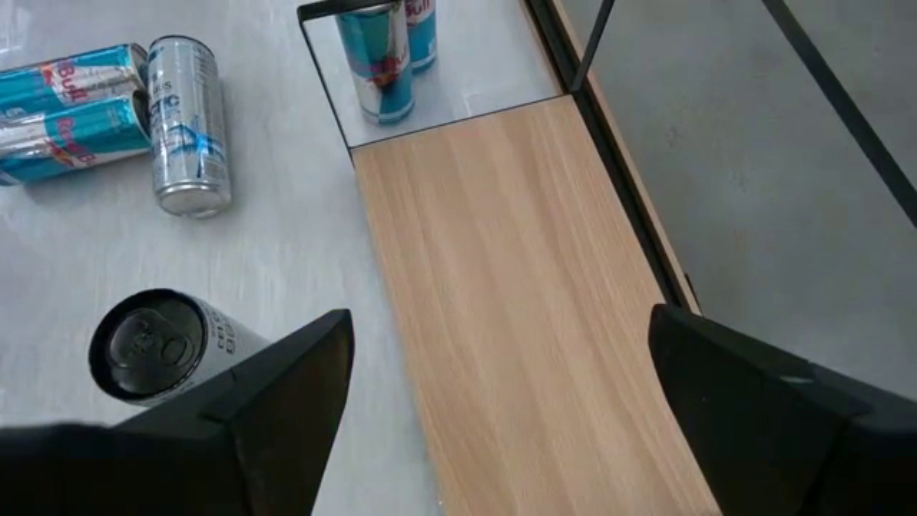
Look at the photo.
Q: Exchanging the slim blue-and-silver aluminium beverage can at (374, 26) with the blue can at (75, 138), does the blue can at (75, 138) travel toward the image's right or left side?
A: Right
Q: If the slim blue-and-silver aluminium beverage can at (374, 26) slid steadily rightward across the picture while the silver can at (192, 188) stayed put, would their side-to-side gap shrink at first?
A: No
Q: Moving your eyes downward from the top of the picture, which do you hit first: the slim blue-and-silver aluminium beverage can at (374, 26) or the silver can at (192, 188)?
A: The slim blue-and-silver aluminium beverage can
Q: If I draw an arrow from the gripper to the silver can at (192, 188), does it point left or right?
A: Left
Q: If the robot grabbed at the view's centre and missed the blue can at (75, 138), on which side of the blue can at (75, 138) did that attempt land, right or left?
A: Right
